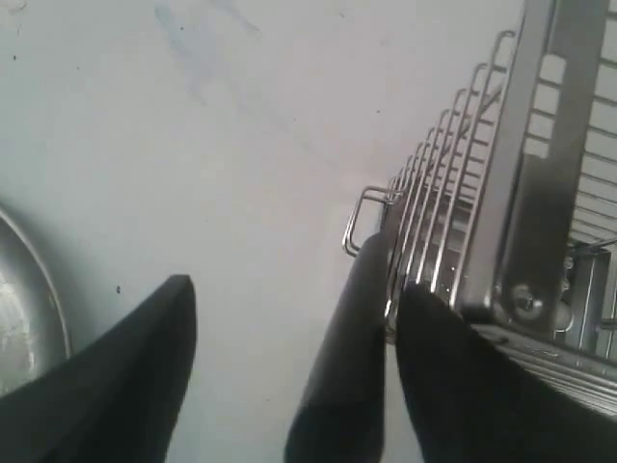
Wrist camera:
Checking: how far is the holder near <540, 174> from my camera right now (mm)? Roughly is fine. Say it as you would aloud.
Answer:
Ninety-three millimetres
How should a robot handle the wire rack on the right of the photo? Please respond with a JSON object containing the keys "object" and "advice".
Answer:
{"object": "wire rack", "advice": "Grip a sturdy part of the frame and move it slowly, so that the thin wires are not bent or caught."}
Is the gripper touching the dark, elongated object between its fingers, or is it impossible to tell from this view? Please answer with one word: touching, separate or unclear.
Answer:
Unclear
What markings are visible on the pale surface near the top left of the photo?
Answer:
Faint bluish-grey smudges and small dark specks
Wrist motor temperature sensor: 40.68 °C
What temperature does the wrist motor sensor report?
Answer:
40.68 °C
